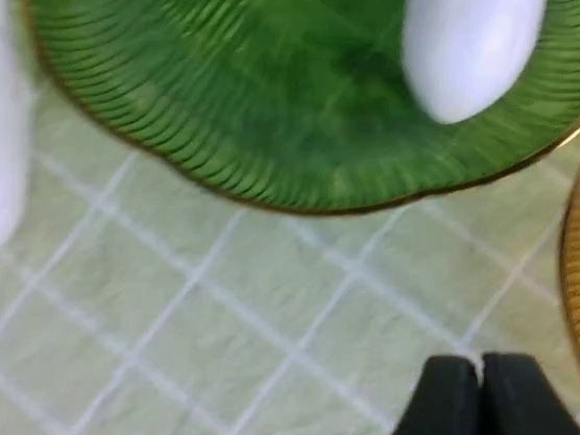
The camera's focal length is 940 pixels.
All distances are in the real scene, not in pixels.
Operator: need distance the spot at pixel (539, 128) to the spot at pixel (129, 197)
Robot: 162 millimetres
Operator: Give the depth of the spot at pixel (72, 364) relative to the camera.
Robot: 381 millimetres
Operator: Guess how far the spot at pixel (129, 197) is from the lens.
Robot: 382 millimetres
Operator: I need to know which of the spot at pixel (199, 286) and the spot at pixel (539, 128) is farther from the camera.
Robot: the spot at pixel (199, 286)
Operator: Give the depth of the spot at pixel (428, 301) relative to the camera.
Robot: 348 millimetres
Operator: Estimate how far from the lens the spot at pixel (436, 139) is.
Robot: 340 millimetres
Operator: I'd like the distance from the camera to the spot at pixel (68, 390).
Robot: 381 millimetres
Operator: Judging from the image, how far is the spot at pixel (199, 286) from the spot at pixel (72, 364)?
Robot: 56 millimetres
